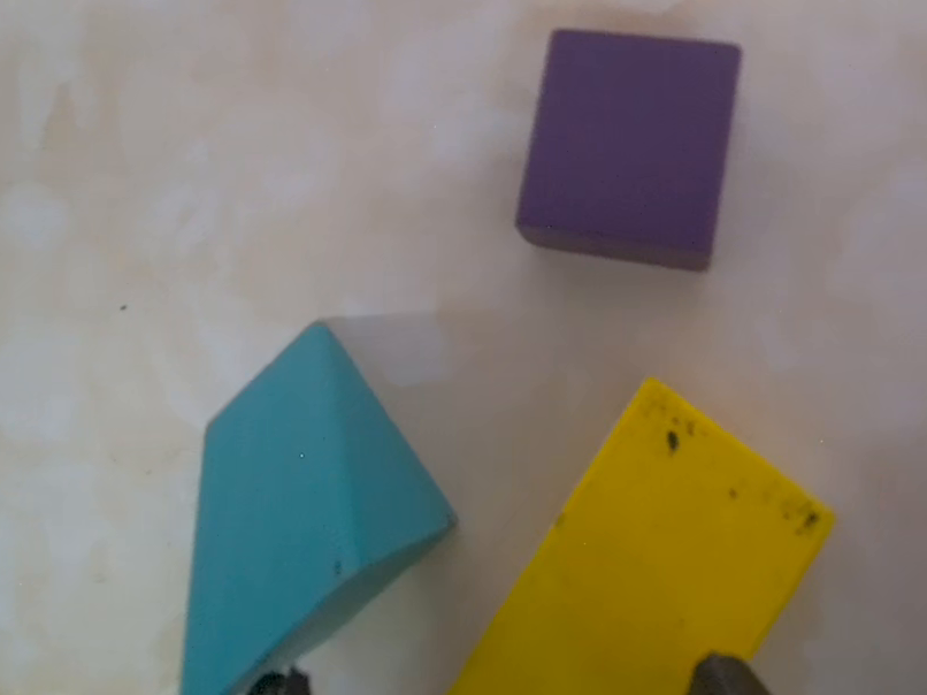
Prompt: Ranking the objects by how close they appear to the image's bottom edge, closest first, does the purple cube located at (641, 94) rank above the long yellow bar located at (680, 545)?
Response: no

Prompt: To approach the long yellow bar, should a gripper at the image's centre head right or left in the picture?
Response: right

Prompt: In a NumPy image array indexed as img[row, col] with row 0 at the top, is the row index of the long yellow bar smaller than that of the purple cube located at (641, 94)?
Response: no

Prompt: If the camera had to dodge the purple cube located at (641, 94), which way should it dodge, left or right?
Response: left

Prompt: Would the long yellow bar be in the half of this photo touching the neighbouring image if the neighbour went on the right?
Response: yes

